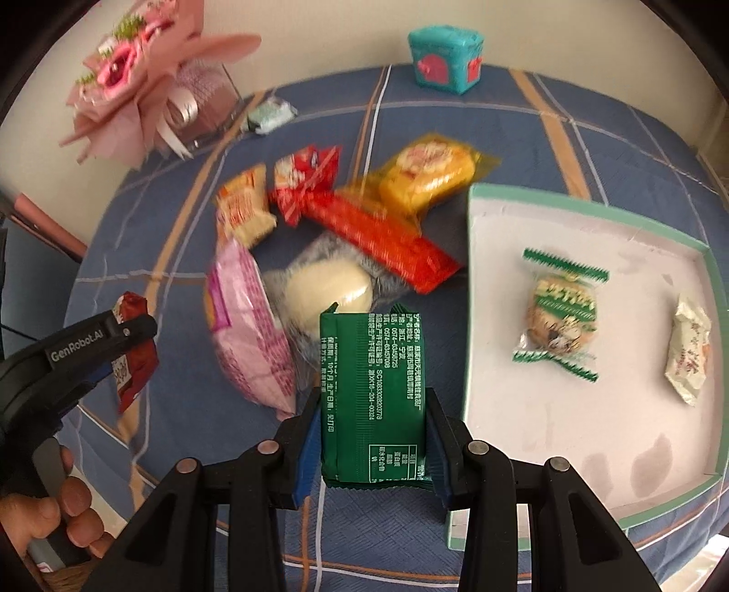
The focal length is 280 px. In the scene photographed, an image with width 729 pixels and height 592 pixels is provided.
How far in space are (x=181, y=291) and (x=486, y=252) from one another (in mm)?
276

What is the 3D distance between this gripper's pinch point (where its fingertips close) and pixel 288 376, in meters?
0.046

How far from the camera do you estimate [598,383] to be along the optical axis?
0.138 meters

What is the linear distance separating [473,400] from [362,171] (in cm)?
20.9

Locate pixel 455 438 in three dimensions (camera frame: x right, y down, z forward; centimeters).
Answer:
(2.8, 3.8, 8.3)

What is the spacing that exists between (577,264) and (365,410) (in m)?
0.164

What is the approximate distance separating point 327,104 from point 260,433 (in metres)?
0.376

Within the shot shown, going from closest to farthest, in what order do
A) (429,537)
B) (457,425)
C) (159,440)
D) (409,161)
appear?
(457,425), (429,537), (409,161), (159,440)

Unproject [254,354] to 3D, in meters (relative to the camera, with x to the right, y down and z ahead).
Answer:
(-0.060, 0.018, 0.137)

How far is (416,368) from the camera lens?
0.100 meters

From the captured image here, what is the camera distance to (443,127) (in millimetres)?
229

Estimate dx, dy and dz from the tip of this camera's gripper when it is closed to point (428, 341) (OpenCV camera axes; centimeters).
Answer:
(3.6, -2.3, 4.5)

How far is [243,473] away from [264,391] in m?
0.073

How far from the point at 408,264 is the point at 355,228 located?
1.70 inches

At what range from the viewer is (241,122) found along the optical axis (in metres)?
0.324

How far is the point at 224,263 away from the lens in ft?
0.423

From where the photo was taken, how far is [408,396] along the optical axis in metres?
0.099

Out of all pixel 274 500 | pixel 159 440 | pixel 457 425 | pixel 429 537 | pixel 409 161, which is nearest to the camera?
pixel 274 500

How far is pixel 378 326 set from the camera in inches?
4.08

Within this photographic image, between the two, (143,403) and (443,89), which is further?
(443,89)

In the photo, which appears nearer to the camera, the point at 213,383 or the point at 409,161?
the point at 409,161

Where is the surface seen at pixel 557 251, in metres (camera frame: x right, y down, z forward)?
(0.140, -0.052, 0.170)

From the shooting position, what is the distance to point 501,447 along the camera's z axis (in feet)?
0.472

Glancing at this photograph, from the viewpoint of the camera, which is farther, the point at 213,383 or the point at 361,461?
the point at 213,383

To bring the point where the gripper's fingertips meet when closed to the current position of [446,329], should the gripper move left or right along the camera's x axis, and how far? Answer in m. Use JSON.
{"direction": "right", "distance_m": 0.048}

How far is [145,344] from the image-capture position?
14.1 cm

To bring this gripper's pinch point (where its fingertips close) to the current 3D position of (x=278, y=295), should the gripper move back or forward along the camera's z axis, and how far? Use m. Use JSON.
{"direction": "forward", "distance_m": 0.024}
